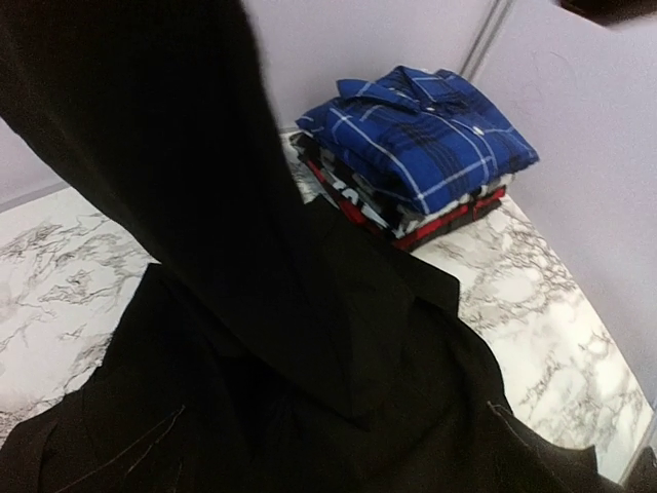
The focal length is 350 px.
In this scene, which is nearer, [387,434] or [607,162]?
[387,434]

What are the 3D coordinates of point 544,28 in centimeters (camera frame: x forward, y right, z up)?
(43.2, 35.9, 38.5)

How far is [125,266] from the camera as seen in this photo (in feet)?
1.085

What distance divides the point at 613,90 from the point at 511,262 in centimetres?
32.5

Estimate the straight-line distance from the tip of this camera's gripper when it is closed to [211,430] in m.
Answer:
0.170

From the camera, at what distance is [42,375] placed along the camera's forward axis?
0.242 metres

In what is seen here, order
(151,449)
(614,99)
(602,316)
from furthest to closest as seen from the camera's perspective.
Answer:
(602,316) → (614,99) → (151,449)

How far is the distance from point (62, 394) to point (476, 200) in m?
0.524

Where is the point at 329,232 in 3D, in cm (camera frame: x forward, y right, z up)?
(35.4, -0.6, 2.1)

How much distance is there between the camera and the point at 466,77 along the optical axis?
60.0 cm

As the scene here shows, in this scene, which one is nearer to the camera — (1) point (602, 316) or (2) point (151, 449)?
(2) point (151, 449)

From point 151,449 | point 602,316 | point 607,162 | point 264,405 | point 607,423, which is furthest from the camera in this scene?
point 602,316

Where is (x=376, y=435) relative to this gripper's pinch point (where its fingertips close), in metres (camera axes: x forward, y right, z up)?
(0.172, 0.034, -0.101)

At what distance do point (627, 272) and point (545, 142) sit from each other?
26.7 centimetres

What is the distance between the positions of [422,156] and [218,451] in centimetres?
29.9

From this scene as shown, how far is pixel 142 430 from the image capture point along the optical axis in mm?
207

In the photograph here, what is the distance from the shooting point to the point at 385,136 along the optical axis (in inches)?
12.60

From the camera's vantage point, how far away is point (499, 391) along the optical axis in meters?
0.305

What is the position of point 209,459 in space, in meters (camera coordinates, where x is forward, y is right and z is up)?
(0.202, -0.087, -0.144)

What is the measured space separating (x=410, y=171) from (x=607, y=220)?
0.410m

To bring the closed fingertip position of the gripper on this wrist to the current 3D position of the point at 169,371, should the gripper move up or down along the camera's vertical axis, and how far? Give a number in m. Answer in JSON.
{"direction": "down", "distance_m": 0.038}

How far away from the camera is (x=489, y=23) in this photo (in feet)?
1.639

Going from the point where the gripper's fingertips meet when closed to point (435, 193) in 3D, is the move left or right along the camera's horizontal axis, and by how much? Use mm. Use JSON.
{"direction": "right", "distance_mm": 91}

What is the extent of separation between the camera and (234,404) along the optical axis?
0.235 m

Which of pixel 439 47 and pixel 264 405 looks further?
pixel 439 47

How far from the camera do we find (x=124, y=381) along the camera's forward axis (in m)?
0.225

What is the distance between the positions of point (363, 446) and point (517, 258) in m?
0.366
